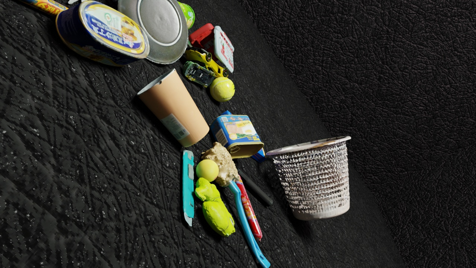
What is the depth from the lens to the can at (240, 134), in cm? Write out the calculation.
Edges: (222, 114), (247, 157)
True size across the line of sight ≈ 11.1 cm
Size in pixels = √((247 - 222)² + (157 - 114)²) = 50 px
Focal length ≈ 340 px
Depth = focal length · true size / size in pixels = 340 · 11.1 / 50 = 75.5 cm
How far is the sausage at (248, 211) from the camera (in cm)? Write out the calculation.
Edges: (236, 178), (260, 240)
True size across the line of sight ≈ 13.3 cm
Size in pixels = √((260 - 236)² + (240 - 178)²) = 66 px
Depth = focal length · true size / size in pixels = 340 · 13.3 / 66 = 68.5 cm
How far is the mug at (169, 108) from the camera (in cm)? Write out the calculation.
Edges: (154, 79), (193, 144)
True size across the line of sight ≈ 13.1 cm
Size in pixels = √((193 - 154)² + (144 - 79)²) = 76 px
Depth = focal length · true size / size in pixels = 340 · 13.1 / 76 = 58.6 cm
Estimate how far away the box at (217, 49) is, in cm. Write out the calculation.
Edges: (188, 37), (233, 68)
True size across the line of sight ≈ 15.3 cm
Size in pixels = √((233 - 188)² + (68 - 37)²) = 55 px
Depth = focal length · true size / size in pixels = 340 · 15.3 / 55 = 94.6 cm
